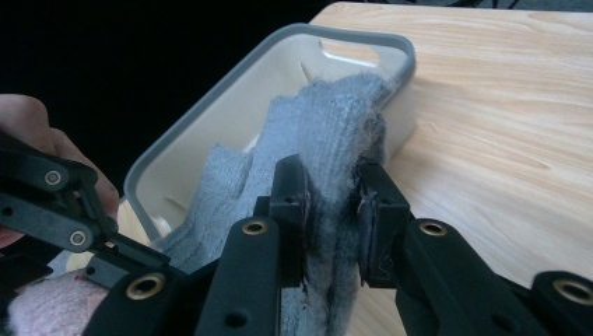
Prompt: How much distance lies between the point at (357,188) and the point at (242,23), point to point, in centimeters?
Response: roughly 80.0 cm

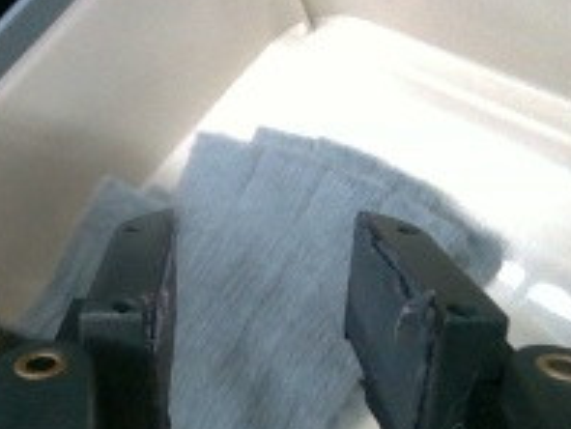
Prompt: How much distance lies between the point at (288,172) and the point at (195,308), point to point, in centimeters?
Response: roughly 5.4 cm

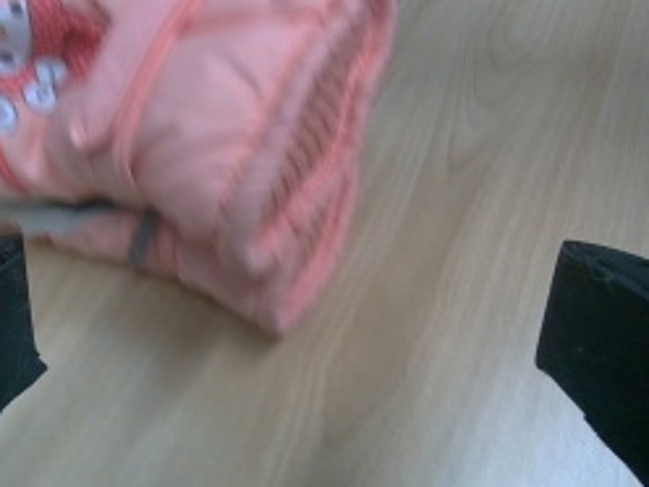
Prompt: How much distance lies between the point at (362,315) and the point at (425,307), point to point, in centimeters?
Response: roughly 2.3 cm

